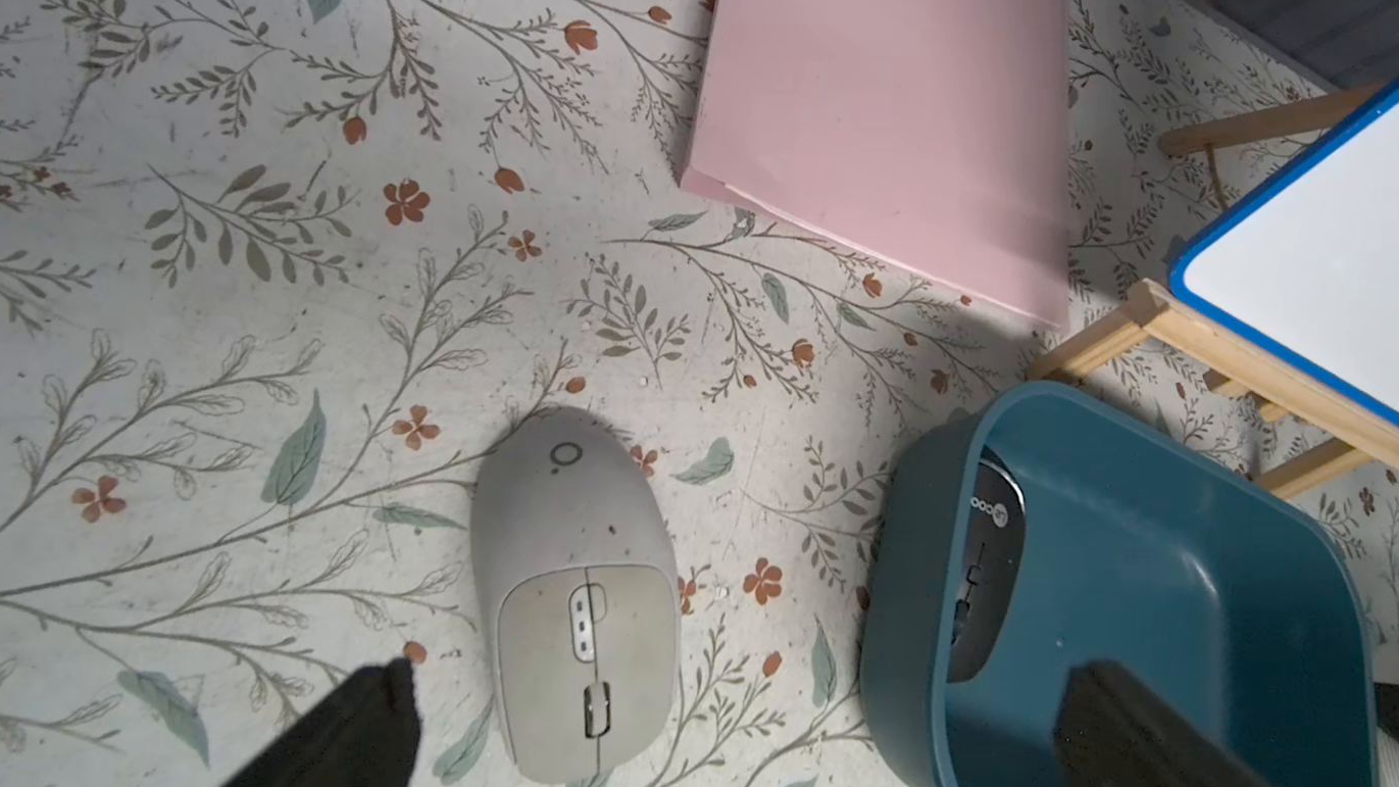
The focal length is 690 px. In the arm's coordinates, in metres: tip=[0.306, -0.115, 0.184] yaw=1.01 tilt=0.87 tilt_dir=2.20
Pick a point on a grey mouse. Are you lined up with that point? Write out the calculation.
Grey mouse: pixel (577, 596)
Where the gripper would land if lowered straight down: (554, 616)
Error right in the picture: about 0.006 m
Error up in the picture: about 0.006 m
Picture right, in the arm's axes = (cos(yaw), sin(yaw)) = (cos(1.01), sin(1.01)) = (0.532, 0.847)
Picture up, in the arm's axes = (-sin(yaw), cos(yaw)) = (-0.847, 0.532)
Move = error right * picture right + error up * picture up = 0.006 * (0.532, 0.847) + 0.006 * (-0.847, 0.532) = (-0.002, 0.008) m
New position = tip + move = (0.306, -0.115) + (-0.002, 0.008) = (0.304, -0.107) m
Distance to move = sqrt((-0.002)^2 + 0.008^2) = 0.008 m
Lined up (within 0.02 m)? 0.008 < 0.02, so yes
